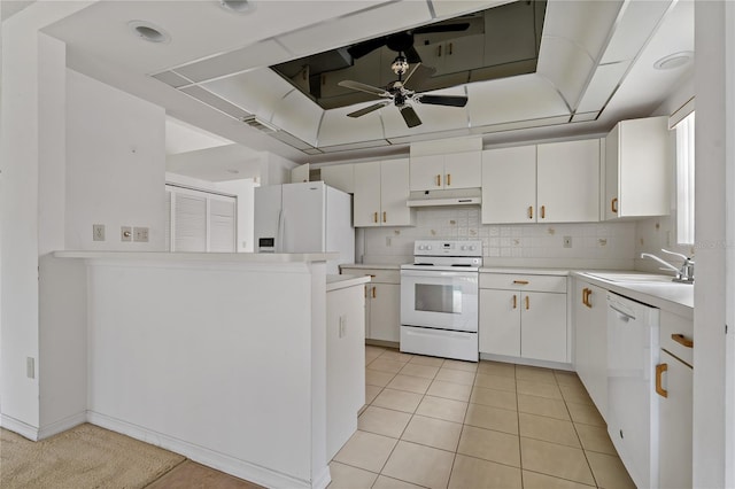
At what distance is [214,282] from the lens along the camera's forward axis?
5.29 ft

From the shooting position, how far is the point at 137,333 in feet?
6.09

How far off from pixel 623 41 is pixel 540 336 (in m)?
2.26

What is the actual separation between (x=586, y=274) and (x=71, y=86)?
12.5 feet

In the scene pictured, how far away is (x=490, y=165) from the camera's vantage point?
11.1 feet

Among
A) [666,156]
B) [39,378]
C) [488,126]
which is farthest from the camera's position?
[488,126]

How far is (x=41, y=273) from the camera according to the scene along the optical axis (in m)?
1.86

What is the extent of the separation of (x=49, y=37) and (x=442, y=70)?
263 centimetres

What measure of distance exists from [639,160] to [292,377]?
2.90m

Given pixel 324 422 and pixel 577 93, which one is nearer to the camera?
pixel 324 422

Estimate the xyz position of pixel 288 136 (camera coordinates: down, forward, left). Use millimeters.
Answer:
(-1134, 3426, 822)

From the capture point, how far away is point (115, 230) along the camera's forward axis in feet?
7.85

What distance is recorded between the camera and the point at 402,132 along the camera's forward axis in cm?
345

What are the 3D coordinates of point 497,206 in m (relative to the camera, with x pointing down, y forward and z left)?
(-0.40, 3.38, -1.34)

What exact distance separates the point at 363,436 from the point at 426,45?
278 centimetres

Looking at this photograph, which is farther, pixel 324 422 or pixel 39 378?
pixel 39 378

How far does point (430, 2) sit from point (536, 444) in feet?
7.86

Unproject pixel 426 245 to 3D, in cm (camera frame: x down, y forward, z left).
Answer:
(1, 373, -67)

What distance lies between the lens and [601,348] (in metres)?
2.01

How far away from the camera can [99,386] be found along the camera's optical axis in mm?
2004

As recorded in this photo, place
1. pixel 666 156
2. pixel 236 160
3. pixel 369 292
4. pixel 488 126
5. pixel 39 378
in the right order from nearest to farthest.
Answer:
1. pixel 39 378
2. pixel 666 156
3. pixel 488 126
4. pixel 369 292
5. pixel 236 160

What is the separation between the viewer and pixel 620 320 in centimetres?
158
